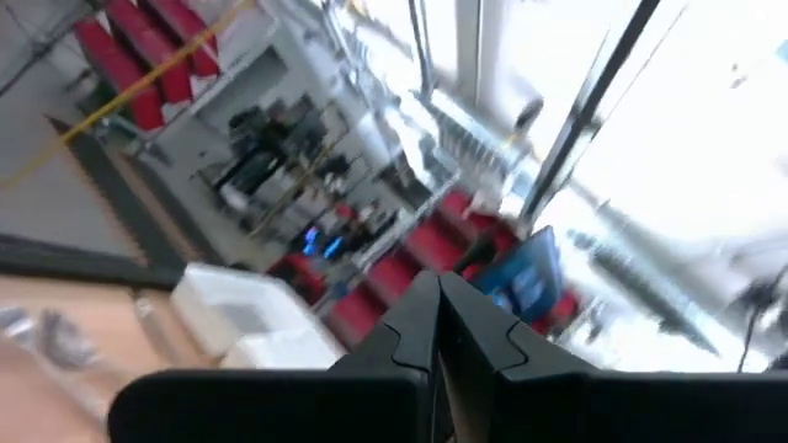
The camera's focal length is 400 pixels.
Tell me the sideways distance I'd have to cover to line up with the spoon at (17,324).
0.312 meters left
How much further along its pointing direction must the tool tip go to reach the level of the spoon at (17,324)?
approximately 0.170 meters
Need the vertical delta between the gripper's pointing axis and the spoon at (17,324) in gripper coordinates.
0.125 meters down
